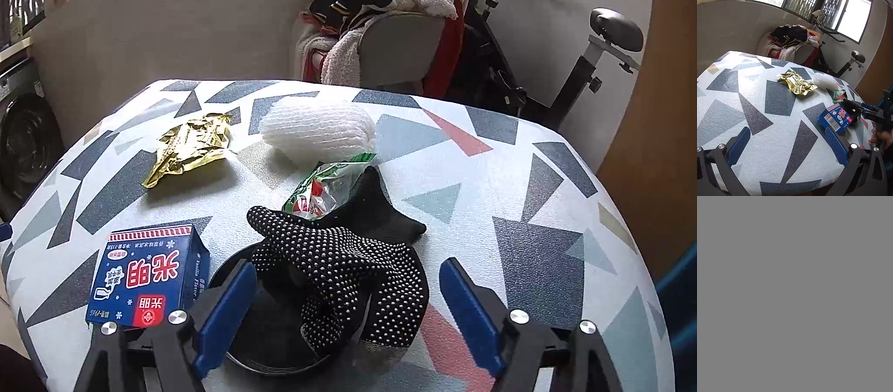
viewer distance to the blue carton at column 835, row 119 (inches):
8.7
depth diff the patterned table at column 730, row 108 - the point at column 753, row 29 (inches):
-24.0
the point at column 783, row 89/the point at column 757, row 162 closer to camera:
point at column 757, row 162
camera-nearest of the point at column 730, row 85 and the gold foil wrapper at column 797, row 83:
point at column 730, row 85
